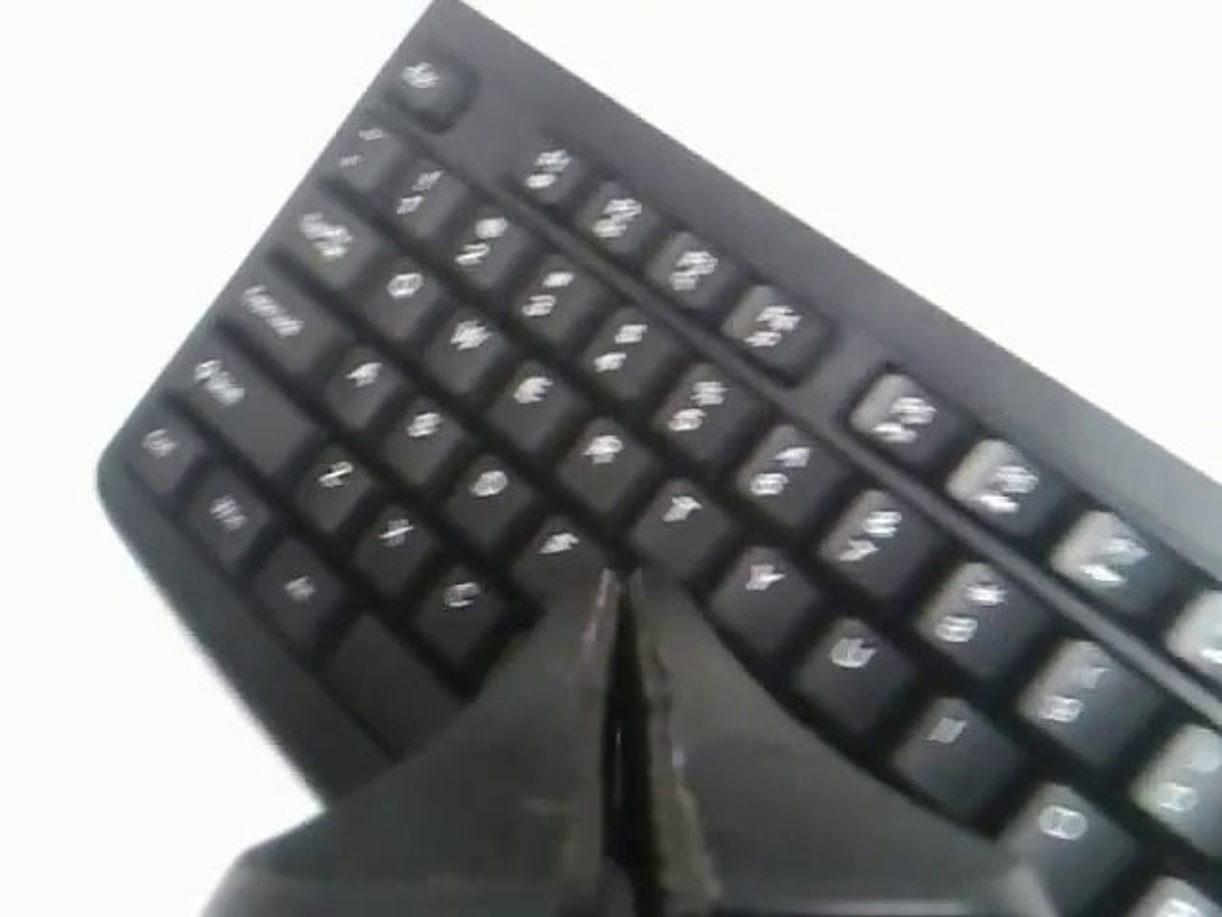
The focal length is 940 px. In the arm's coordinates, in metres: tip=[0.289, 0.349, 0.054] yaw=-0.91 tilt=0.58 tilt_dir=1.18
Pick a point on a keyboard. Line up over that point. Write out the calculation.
Keyboard: at (520, 354)
Going straight down, the gripper lands at: (696, 648)
Offset right in the image: about -0.037 m
Offset up in the image: about 0.055 m
Image right, in the arm's axes = (cos(yaw), sin(yaw)) = (cos(-0.91), sin(-0.91)) = (0.614, -0.790)
Image up, in the arm's axes = (-sin(yaw), cos(yaw)) = (0.790, 0.614)
Move = offset right * image right + offset up * image up = -0.037 * (0.614, -0.790) + 0.055 * (0.790, 0.614) = (0.021, 0.063) m
New position = tip + move = (0.289, 0.349) + (0.021, 0.063) = (0.310, 0.412) m
Length of the move = sqrt(0.021^2 + 0.063^2) = 0.066 m
Already lined up (within 0.02 m)? 0.066 >= 0.02, so no
